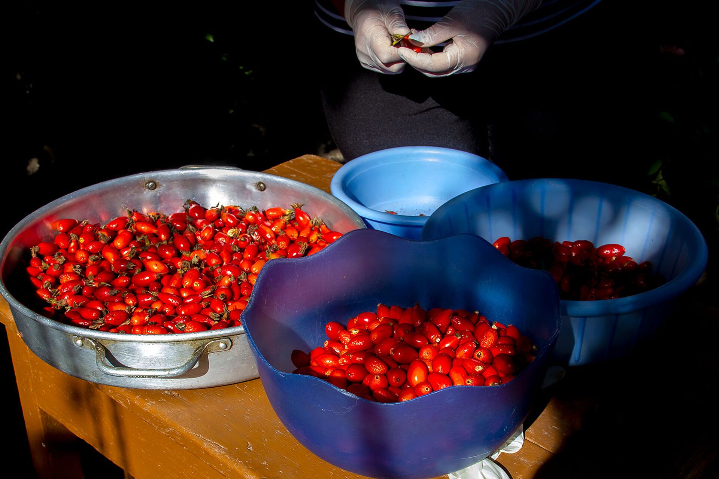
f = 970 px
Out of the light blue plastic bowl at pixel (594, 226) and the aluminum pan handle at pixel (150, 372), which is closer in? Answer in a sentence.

The aluminum pan handle is nearer the lens.

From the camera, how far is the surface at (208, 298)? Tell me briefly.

Around 96.0 centimeters.

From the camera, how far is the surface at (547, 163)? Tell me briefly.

Roughly 131.0 centimeters from the viewpoint.

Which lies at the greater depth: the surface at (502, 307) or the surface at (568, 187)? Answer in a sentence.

The surface at (568, 187) is further away.

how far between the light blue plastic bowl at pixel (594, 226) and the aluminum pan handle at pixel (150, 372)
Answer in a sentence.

I'd say 49.2 centimeters.

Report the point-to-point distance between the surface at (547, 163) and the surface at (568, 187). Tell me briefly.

Looks like 27.7 centimeters.

